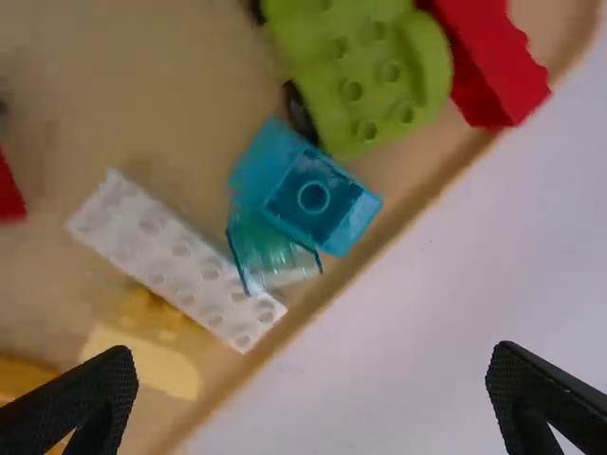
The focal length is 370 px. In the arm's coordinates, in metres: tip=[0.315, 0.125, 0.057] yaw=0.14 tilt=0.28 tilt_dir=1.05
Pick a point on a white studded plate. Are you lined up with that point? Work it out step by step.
White studded plate: pixel (129, 227)
Going straight down, the gripper lands at: (287, 278)
Offset right in the picture: about -0.064 m
Offset up in the picture: about 0.021 m
Picture right, in the arm's axes = (cos(yaw), sin(yaw)) = (cos(0.14), sin(0.14)) = (0.990, 0.140)
Picture up, in the arm's axes = (-sin(yaw), cos(yaw)) = (-0.140, 0.990)
Move = offset right * picture right + offset up * picture up = -0.064 * (0.990, 0.140) + 0.021 * (-0.140, 0.990) = (-0.066, 0.012) m
Goal = tip + move = (0.315, 0.125) + (-0.066, 0.012) = (0.249, 0.137) m
Length of the move = sqrt((-0.066)^2 + 0.012^2) = 0.067 m
Lined up (within 0.02 m)? 0.067 >= 0.02, so no
